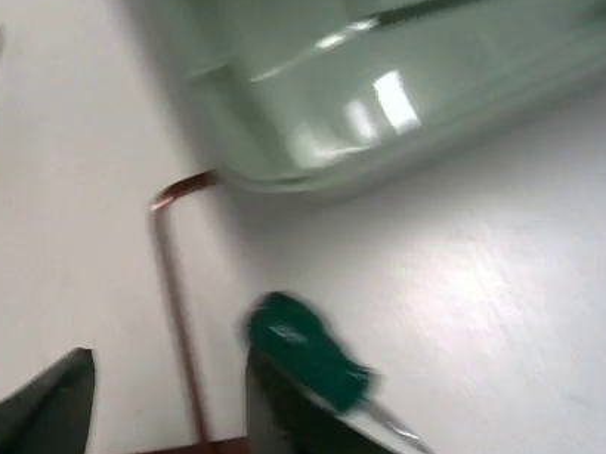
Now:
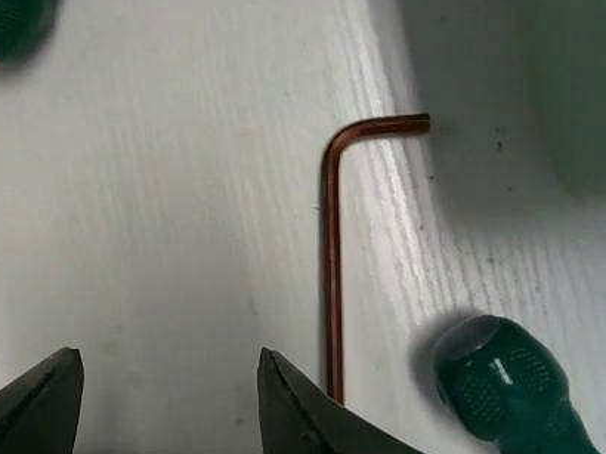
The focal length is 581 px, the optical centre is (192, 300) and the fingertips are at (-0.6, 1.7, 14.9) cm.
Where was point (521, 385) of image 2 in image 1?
[292, 327]
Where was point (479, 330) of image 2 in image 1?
[267, 300]
